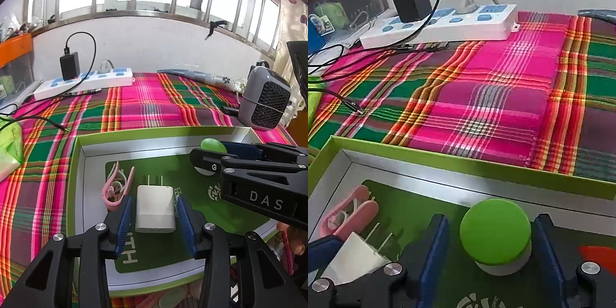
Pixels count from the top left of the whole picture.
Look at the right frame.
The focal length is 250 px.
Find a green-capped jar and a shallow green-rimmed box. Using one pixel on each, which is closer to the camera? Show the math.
Green-capped jar: pixel (495, 237), depth ≈ 10.9 cm
Shallow green-rimmed box: pixel (450, 162), depth ≈ 14.0 cm
Comparison: 10.9 < 14.0
Closer to the camera: green-capped jar
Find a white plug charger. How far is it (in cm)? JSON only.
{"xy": [357, 257], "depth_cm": 12.2}
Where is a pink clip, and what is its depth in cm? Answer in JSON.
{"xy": [349, 215], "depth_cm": 14.9}
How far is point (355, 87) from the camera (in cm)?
28.3
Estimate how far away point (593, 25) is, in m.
0.289
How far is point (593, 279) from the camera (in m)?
0.070
